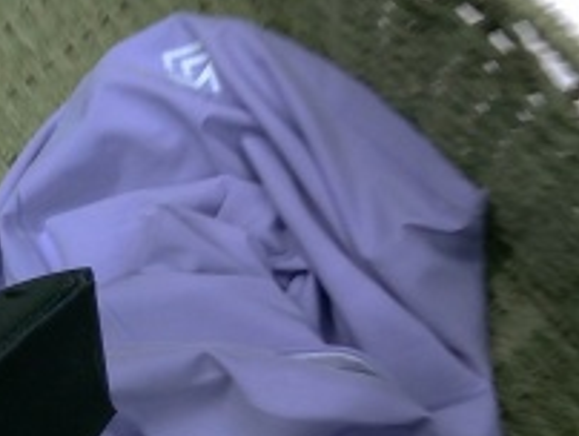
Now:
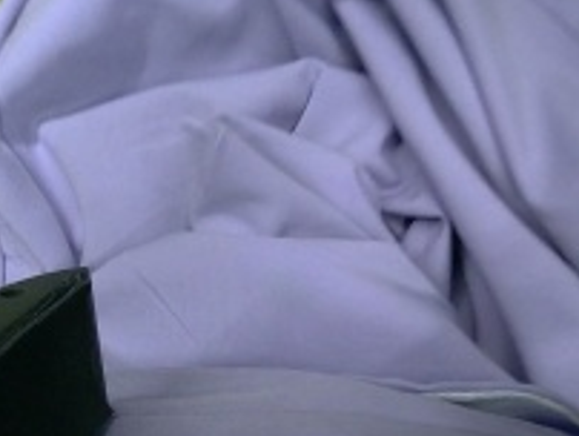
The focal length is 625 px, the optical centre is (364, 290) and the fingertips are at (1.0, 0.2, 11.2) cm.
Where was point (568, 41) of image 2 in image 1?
[382, 157]
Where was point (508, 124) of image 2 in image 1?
[346, 207]
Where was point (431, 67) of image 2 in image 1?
[298, 176]
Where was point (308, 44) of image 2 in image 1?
[224, 166]
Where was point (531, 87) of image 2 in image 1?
[365, 187]
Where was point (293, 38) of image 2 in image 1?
[215, 163]
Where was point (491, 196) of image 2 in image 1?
[338, 253]
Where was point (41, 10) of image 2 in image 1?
[54, 148]
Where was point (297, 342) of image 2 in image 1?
[201, 335]
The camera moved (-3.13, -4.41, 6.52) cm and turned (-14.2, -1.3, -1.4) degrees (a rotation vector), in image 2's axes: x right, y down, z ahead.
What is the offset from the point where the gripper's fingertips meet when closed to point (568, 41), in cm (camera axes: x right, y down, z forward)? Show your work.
Match in image 1: (382, 157)
Lens distortion: small
With the camera's turn undone = (382, 157) rotated by (14.2, 1.3, 1.4) degrees = (404, -17)
Shift in x = 404 − 568 = -164 px
Pixels from centre = 404 − 364 = 40 px
Depth = (focal length × move right − pixels from centre × move ahead) ÷ shift = (625 × (-3.13) − 40 × 6.52) ÷ (-164) = (-1956.25 − 260.8) ÷ (-164) = -2217.05 ÷ (-164) = 13.5 cm
Right of the camera = (x − centre x) × depth ÷ focal length = (568 − 364) × 13.5 ÷ 625 = 4.4 cm
Down from the camera = (y − centre y) × depth ÷ focal length = (41 − 290) × 13.5 ÷ 625 = -5.4 cm
From the fingertips = (right, down, depth) − fingertips = (4.4, -5.4, 13.5) − (1.0, 0.2, 11.2) = (3.4, -5.6, 2.3) cm
Between the fingers? no
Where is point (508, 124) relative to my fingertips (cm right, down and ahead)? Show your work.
Match in image 1: (346, 207)
Lens distortion: small
With the camera's turn undone = (346, 207) rotated by (14.2, 1.3, 1.4) degrees = (364, 40)
Shift in x = 364 − 508 = -144 px
Pixels from centre = 364 − 364 = 0 px
Depth = (focal length × move right − pixels from centre × move ahead) ÷ shift = (625 × (-3.13) − 0 × 6.52) ÷ (-144) = (-1956.25 − 0) ÷ (-144) = -1956.25 ÷ (-144) = 13.6 cm
Right of the camera = (x − centre x) × depth ÷ focal length = (508 − 364) × 13.6 ÷ 625 = 3.1 cm
Down from the camera = (y − centre y) × depth ÷ focal length = (124 − 290) × 13.6 ÷ 625 = -3.6 cm
From the fingertips = (right, down, depth) − fingertips = (3.1, -3.6, 13.6) − (1.0, 0.2, 11.2) = (2.1, -3.8, 2.4) cm
Between the fingers? no
